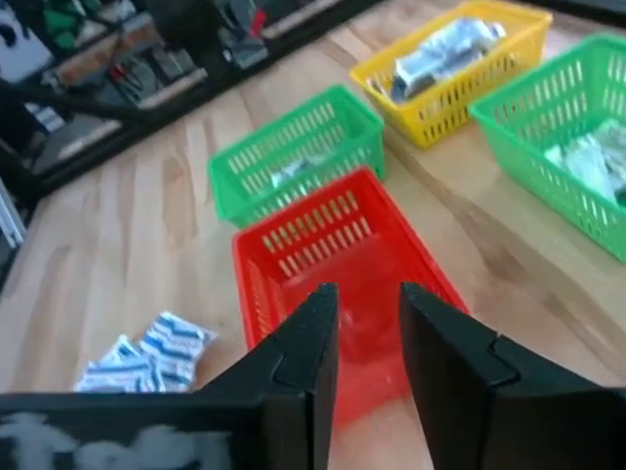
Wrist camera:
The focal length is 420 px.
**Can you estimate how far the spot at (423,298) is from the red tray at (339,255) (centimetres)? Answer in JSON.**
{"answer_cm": 23.8}

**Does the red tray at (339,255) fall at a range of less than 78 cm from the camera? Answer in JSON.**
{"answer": true}

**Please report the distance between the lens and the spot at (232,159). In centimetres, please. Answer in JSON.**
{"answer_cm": 42.6}

